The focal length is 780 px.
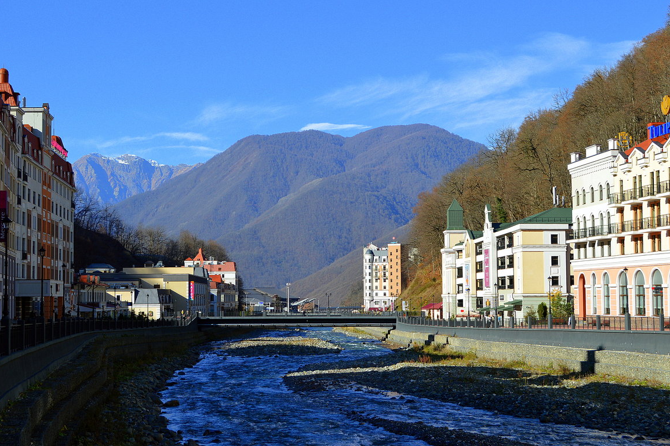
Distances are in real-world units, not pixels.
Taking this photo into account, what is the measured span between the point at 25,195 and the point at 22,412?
201ft

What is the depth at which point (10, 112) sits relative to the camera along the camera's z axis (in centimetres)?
7327

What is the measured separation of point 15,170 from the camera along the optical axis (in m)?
73.7

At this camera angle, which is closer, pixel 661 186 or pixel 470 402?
pixel 470 402

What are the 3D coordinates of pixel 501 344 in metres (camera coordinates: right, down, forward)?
(13.32, 9.73, 62.05)

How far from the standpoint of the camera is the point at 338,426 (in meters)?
35.7

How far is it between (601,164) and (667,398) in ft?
133

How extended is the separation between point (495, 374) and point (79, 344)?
89.5 ft

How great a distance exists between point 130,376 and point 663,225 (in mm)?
42659

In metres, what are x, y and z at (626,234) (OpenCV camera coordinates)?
(25.43, 1.01, 67.83)

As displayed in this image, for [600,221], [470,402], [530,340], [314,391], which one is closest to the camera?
[470,402]

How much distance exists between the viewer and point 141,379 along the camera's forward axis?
52910 mm

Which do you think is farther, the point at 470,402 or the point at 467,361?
the point at 467,361

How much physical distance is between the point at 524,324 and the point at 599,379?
24.5 m

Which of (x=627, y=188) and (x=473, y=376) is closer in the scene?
(x=473, y=376)

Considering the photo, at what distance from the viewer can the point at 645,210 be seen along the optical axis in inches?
2582

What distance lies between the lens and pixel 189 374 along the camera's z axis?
63.3m

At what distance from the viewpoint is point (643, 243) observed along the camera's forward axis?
217 feet

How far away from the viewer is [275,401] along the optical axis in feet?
148

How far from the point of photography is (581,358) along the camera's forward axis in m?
49.0

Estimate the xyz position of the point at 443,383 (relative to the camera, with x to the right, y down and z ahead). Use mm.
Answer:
(6892, 10237, 49501)

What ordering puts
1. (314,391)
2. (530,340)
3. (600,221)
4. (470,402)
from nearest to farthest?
1. (470,402)
2. (314,391)
3. (530,340)
4. (600,221)

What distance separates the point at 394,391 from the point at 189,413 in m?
13.7
